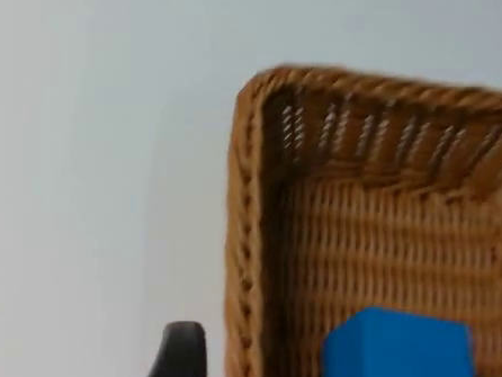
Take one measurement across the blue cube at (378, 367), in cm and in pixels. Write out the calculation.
True span ≈ 7.2 cm
Endpoints: (322, 367), (474, 367)
Apparent span = 474 - 322 = 152 px
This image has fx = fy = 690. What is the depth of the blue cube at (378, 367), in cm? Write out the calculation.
Depth = focal length × true span / apparent span = 690 × 7.2 / 152 = 32.7 cm
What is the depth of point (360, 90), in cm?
37.8
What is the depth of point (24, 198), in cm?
40.9
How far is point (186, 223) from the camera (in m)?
0.42
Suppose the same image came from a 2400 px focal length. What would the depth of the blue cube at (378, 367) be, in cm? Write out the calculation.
Depth = focal length × true span / apparent span = 2400 × 7.2 / 152 = 113.7 cm
